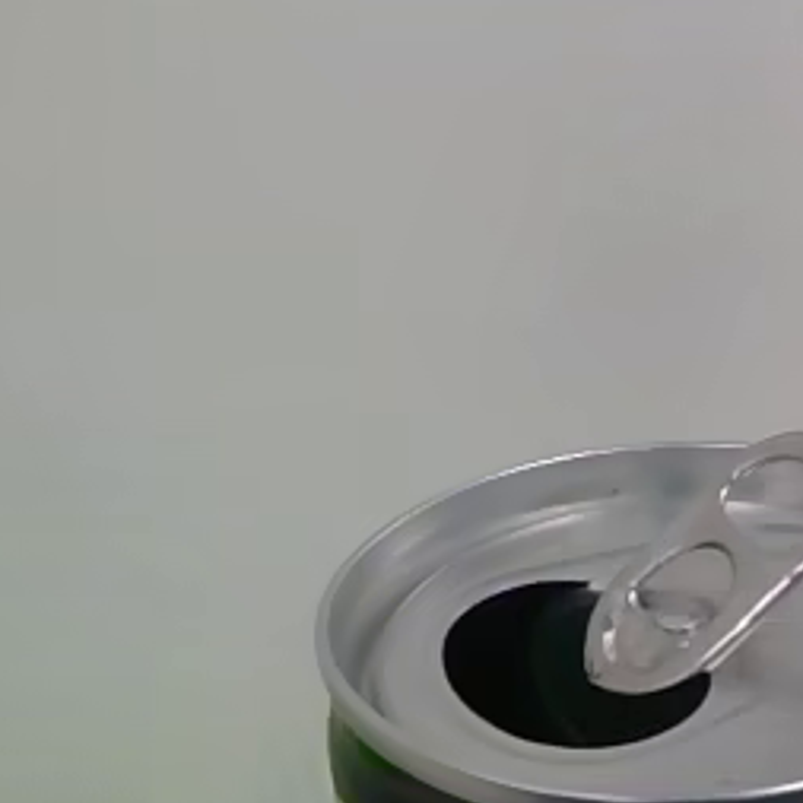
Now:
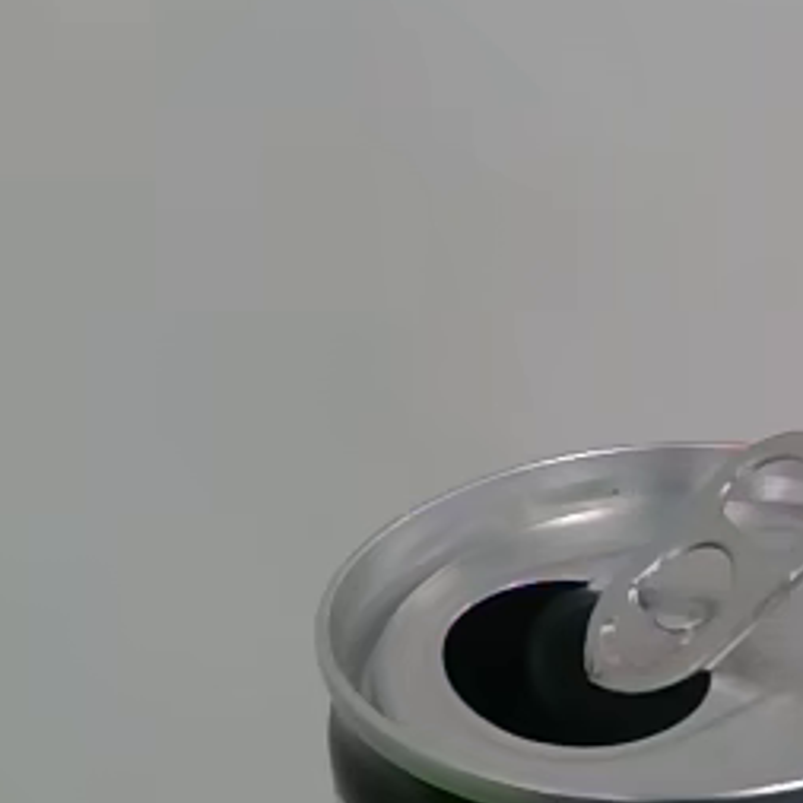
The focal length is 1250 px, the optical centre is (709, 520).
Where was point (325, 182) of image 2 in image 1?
[635, 230]
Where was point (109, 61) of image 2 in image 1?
[540, 147]
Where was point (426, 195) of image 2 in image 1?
[687, 246]
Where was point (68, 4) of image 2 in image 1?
[526, 114]
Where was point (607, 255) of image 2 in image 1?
[787, 301]
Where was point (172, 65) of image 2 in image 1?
[569, 152]
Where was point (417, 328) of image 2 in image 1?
[673, 329]
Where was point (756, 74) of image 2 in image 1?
out of view
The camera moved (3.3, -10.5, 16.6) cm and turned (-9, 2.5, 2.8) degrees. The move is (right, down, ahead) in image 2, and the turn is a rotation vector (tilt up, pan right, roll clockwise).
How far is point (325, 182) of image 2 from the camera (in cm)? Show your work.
Same point in image 1: (635, 230)
Lens distortion: small
Corrected for the turn = (635, 230) rotated by (9, -2.5, -2.8) degrees = (555, 18)
Disparity in x = 555 − 325 = 230 px
Pixels from centre = 555 − 709 = -154 px
Depth = (focal length × move right − pixels from centre × move ahead) ÷ disparity = (1250 × 3.3 − (-154) × 16.6) ÷ 230 = (4125 − (-2556.4)) ÷ 230 = 6681.4 ÷ 230 = 29.0 cm
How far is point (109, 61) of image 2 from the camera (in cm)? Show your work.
Same point in image 1: (540, 147)
Lens distortion: small
Corrected for the turn = (540, 147) rotated by (9, -2.5, -2.8) degrees = (447, -72)
Disparity in x = 447 − 109 = 338 px
Pixels from centre = 447 − 709 = -262 px
Depth = (focal length × move right − pixels from centre × move ahead) ÷ disparity = (1250 × 3.3 − (-262) × 16.6) ÷ 338 = (4125 − (-4349.2)) ÷ 338 = 8474.2 ÷ 338 = 25.1 cm
